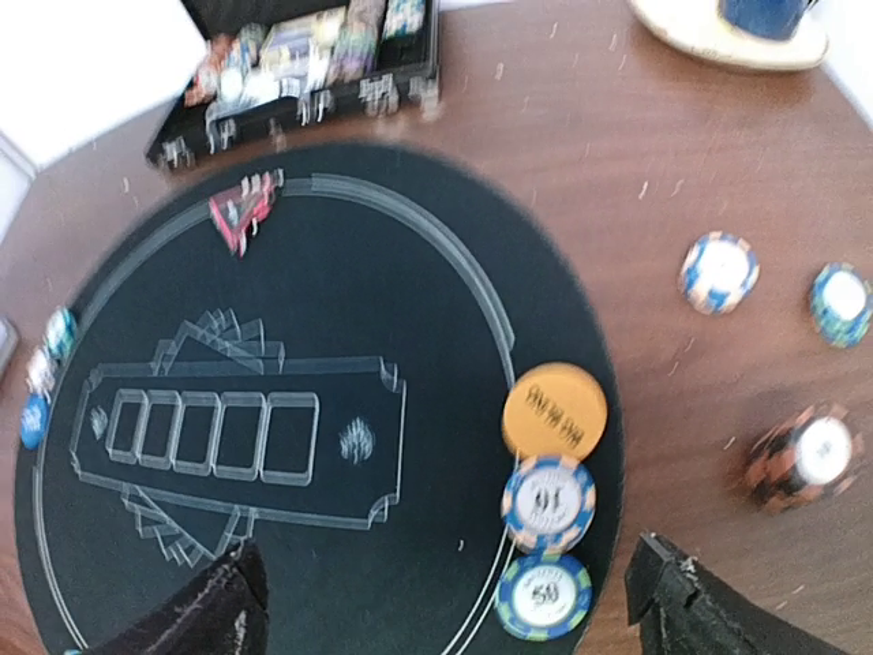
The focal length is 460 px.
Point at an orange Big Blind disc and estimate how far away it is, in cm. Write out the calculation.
Position in the image: (555, 405)
Edges: (505, 408), (606, 413)
Size in pixels = √((606 - 505)² + (413 - 408)²) = 101 px
Physical size ≈ 4.9 cm
Distance from the camera = focal length × physical size / size in pixels = 460 × 4.9 / 101 = 22.3 cm
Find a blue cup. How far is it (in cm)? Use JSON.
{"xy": [768, 19], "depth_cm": 27.4}
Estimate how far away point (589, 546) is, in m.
0.187
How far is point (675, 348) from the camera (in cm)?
22.0
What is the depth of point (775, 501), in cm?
16.0
